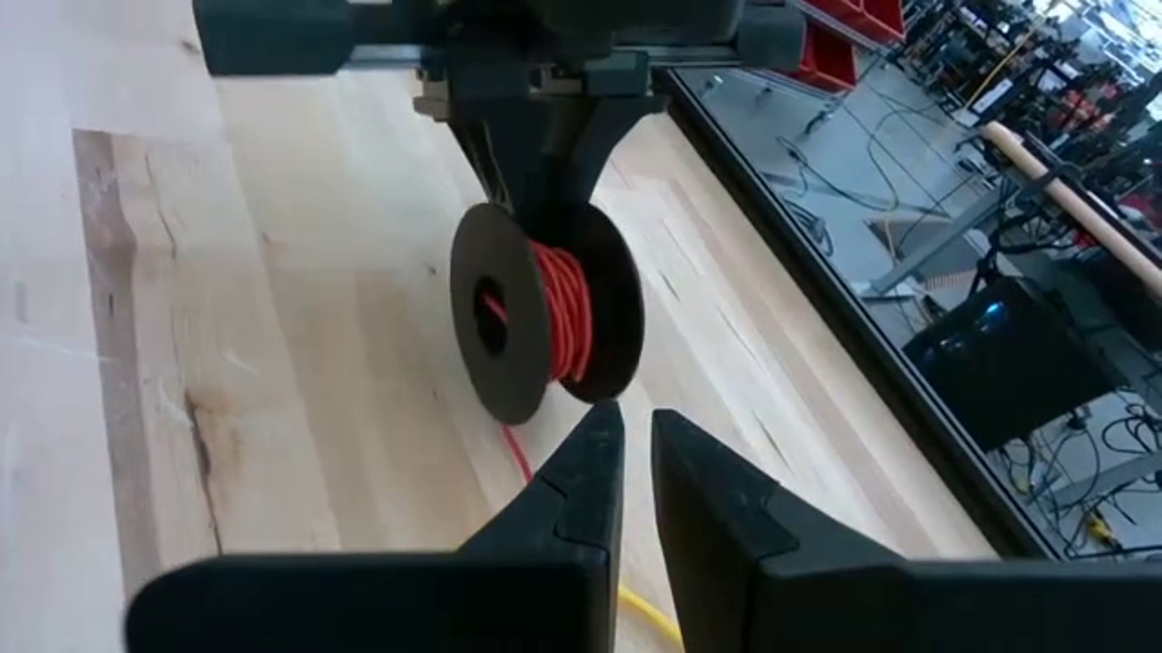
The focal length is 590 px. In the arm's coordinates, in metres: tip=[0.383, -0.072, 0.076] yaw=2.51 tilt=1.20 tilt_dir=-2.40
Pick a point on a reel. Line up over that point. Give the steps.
Reel: at (538, 325)
Going straight down, the gripper lands at: (483, 591)
Gap right in the picture ~ -0.010 m, after correcting for the viewing angle (in raw pixels, the point is right of the landing spot)
Gap up in the picture ~ 0.054 m
Picture right, in the arm's axes = (cos(yaw), sin(yaw)) = (cos(2.51), sin(2.51)) = (-0.807, 0.590)
Picture up, in the arm's axes = (-sin(yaw), cos(yaw)) = (-0.590, -0.807)
Move = gap right * picture right + gap up * picture up = -0.010 * (-0.807, 0.590) + 0.054 * (-0.590, -0.807) = (-0.024, -0.049) m
New position = tip + move = (0.383, -0.072) + (-0.024, -0.049) = (0.359, -0.121) m
Length of the move = sqrt((-0.024)**2 + (-0.049)**2) = 0.055 m
Already lined up (within 0.02 m)? 0.055 >= 0.02, so no
